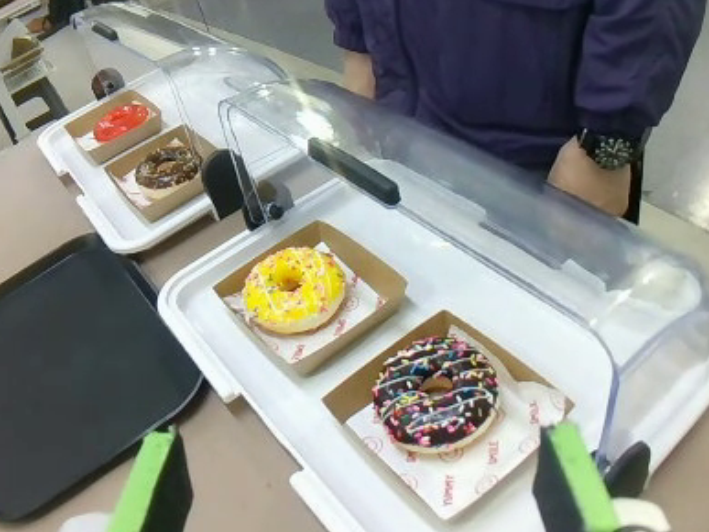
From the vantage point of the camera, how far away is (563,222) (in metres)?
0.401

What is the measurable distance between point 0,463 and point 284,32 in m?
2.901

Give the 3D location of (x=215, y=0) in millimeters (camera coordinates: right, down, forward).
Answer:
(-844, -1608, 3735)

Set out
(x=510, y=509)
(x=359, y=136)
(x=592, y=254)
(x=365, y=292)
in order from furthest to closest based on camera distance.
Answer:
1. (x=365, y=292)
2. (x=359, y=136)
3. (x=510, y=509)
4. (x=592, y=254)

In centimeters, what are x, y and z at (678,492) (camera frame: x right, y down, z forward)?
(22.6, 15.9, 40.5)

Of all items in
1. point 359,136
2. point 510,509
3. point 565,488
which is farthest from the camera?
point 359,136

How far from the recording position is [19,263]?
2.542 ft

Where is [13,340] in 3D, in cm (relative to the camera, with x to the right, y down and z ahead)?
(-38.1, 8.6, 66.9)

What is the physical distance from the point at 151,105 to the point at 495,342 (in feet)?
2.273

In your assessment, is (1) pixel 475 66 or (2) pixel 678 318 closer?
(2) pixel 678 318

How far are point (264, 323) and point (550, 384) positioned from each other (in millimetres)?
247

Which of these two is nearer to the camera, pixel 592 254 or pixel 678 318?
pixel 678 318

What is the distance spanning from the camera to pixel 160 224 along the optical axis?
0.748 m

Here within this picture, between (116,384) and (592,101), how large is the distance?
500 mm

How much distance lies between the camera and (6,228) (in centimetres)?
84.3

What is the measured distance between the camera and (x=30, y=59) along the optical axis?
8.191 ft

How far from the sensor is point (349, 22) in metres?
0.776

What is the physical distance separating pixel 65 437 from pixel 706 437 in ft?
1.778

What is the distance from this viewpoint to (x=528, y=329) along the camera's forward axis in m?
0.541

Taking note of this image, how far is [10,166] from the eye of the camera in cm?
98.3

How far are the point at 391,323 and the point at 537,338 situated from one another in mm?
129

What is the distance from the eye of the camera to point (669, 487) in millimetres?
410
